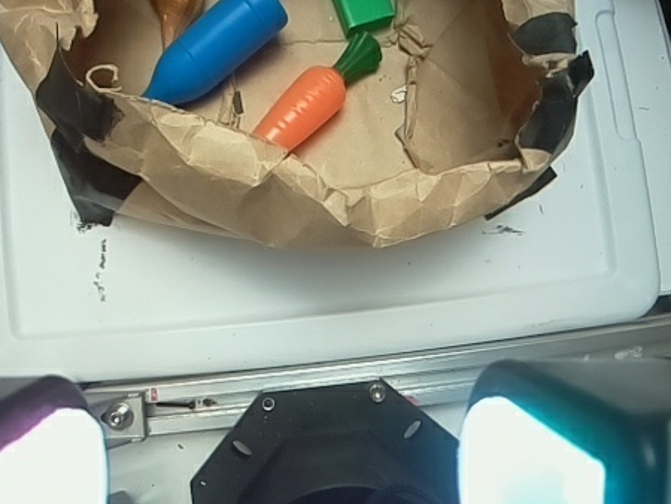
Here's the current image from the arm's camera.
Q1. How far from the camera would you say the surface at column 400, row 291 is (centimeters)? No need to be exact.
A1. About 28 centimeters.

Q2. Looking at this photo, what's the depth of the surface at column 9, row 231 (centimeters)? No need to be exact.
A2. About 26 centimeters.

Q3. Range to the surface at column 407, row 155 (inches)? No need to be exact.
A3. About 11 inches.

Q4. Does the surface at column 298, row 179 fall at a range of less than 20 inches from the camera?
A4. Yes.

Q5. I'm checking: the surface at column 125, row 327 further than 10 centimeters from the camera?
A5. Yes.

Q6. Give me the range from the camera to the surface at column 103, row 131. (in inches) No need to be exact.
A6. About 7 inches.

